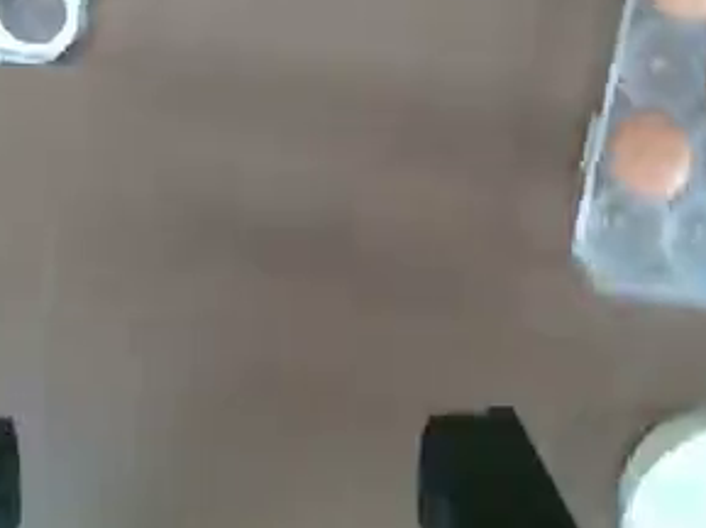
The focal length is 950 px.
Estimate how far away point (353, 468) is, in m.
0.610
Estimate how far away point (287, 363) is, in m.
0.595
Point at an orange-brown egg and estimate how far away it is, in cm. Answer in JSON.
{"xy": [651, 147], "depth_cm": 51.8}
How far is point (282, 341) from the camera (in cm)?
59.2
